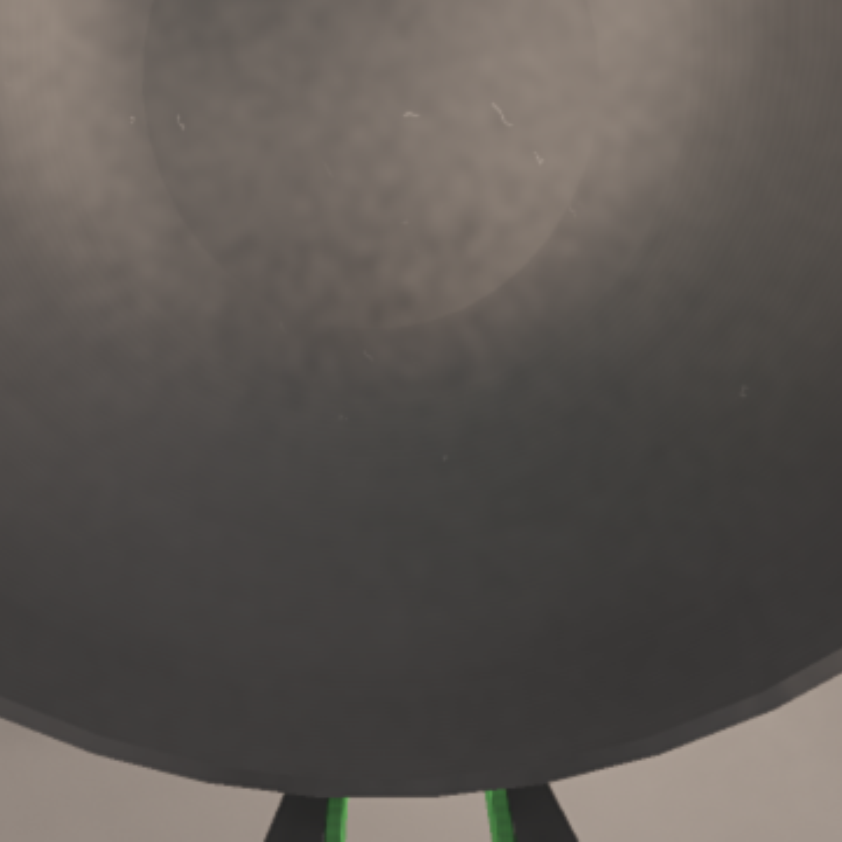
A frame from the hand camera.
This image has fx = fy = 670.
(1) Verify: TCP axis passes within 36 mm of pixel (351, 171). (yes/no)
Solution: no
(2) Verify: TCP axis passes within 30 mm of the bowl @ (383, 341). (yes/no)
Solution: no
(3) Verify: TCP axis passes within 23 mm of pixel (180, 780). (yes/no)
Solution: no
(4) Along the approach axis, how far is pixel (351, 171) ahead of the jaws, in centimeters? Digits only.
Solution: 1.1
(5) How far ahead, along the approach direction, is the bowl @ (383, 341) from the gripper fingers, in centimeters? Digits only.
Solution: 1.1
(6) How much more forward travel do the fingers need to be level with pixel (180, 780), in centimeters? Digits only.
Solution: 1.7
